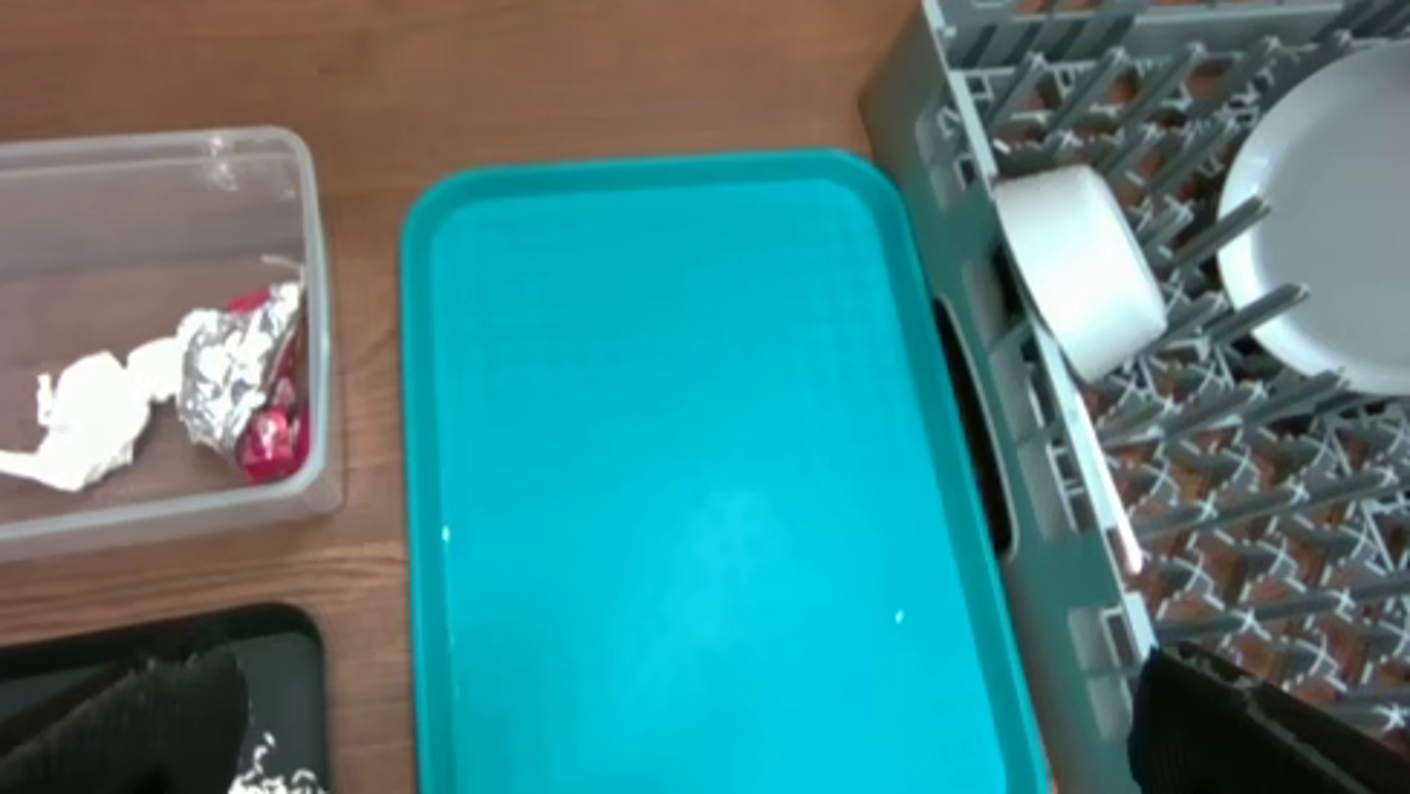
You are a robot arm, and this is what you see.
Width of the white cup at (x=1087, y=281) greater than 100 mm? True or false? false
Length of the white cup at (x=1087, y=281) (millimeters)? about 105 mm
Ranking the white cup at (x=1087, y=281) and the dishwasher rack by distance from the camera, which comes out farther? the dishwasher rack
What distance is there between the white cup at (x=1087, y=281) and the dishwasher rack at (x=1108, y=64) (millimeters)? about 175 mm
